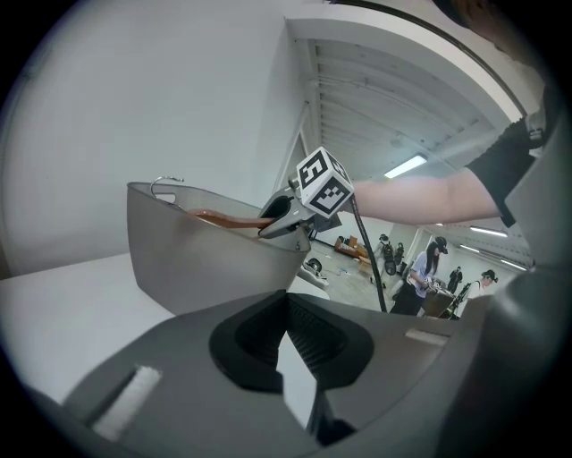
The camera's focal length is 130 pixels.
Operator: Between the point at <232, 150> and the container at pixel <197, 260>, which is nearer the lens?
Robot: The container at pixel <197, 260>.
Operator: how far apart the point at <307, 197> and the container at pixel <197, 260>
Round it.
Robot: 18 centimeters.
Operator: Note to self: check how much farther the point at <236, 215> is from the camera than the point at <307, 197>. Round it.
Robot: 22 centimeters.
